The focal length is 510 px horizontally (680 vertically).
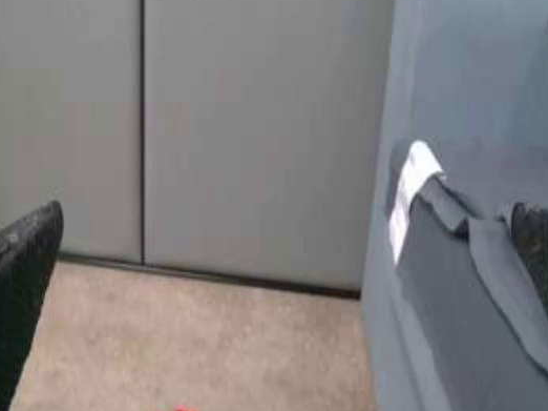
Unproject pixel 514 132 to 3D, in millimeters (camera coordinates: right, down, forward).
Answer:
(287, -65, 629)

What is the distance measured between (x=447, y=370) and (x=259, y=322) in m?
0.541

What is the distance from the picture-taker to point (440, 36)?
2.022ft

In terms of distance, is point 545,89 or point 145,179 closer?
point 545,89

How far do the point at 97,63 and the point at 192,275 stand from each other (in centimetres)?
33.3

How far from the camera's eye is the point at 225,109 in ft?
2.780

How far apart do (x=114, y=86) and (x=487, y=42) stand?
57.4 cm

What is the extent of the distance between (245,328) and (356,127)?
306 mm

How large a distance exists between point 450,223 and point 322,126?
0.455 meters

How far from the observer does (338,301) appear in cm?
95.7

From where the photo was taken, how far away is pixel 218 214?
0.910 metres

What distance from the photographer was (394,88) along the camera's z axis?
0.732m

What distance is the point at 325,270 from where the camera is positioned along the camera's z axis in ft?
3.030

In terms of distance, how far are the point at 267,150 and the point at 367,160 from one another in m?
0.166

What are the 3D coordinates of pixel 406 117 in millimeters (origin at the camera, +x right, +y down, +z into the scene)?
(166, -84, 659)

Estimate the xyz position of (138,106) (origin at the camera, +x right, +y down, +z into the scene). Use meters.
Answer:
(-0.235, -0.126, 0.860)

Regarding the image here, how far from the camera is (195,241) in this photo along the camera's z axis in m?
0.933

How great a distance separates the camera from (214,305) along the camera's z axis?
2.904 feet

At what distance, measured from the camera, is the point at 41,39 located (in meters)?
0.838

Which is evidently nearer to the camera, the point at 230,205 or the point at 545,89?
the point at 545,89

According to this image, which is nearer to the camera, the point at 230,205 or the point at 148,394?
the point at 148,394
